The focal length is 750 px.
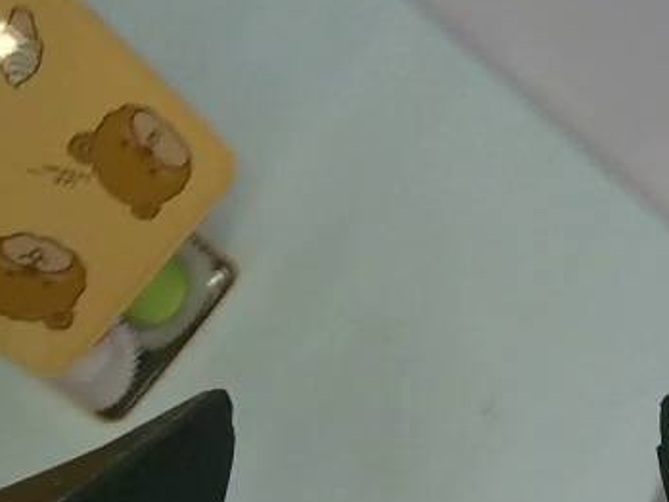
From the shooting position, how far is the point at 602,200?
0.58 m

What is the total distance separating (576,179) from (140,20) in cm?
32.6

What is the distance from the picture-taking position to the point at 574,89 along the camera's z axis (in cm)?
59.2

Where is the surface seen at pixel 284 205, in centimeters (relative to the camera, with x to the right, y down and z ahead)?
(-3.0, -2.8, 50.1)

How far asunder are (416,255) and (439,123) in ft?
0.33

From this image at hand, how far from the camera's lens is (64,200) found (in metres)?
0.28

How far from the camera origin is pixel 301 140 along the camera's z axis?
0.51m

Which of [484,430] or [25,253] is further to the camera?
[484,430]

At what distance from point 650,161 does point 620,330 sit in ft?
0.50

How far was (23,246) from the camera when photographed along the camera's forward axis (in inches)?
10.93

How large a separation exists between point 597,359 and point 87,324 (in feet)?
1.28

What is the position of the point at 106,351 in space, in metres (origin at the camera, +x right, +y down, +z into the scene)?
(-0.126, 0.058, 0.441)

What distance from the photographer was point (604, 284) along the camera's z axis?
0.56m

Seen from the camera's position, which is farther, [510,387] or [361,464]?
[510,387]

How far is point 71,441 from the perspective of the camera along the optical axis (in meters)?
0.43

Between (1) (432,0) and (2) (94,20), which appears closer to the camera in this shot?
(2) (94,20)

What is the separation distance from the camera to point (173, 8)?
507 mm

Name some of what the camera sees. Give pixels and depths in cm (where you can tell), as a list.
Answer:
- lid [0, 202]: 27.3 cm
- green cookie [160, 294]
